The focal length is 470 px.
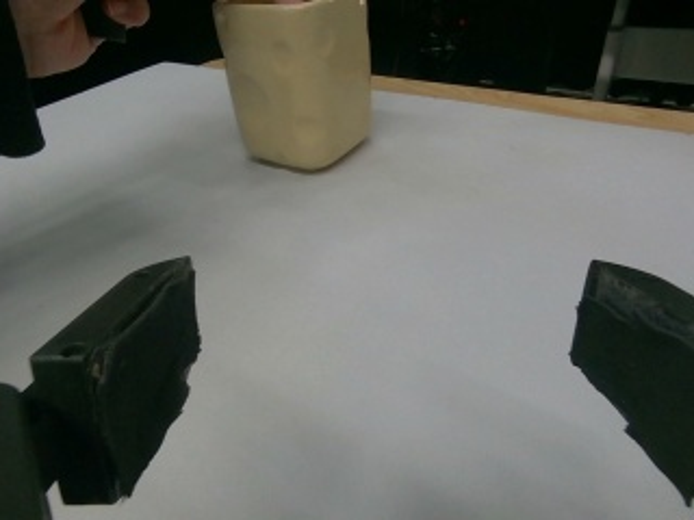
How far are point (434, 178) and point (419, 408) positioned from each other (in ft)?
0.590

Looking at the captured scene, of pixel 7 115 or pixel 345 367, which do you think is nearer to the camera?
pixel 345 367

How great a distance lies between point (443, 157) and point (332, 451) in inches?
9.40

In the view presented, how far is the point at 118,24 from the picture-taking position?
0.813 ft

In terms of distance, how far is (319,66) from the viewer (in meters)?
0.294

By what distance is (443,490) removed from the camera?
0.514 feet

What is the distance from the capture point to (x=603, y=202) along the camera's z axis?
0.280 metres

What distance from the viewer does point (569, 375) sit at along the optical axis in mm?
187

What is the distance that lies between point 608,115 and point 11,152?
0.453m

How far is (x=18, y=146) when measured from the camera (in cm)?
23.4

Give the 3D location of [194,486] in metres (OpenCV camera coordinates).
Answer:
(-0.054, 0.079, 0.164)

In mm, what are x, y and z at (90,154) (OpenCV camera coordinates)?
(-222, -91, 401)

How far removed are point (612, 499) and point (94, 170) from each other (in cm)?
39.7

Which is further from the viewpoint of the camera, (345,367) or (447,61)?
(447,61)

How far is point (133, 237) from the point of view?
29.3 centimetres

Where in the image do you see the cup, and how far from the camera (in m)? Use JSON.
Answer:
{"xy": [298, 83], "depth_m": 0.294}

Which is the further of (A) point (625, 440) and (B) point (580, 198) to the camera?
(B) point (580, 198)

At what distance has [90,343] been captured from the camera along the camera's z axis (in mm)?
62
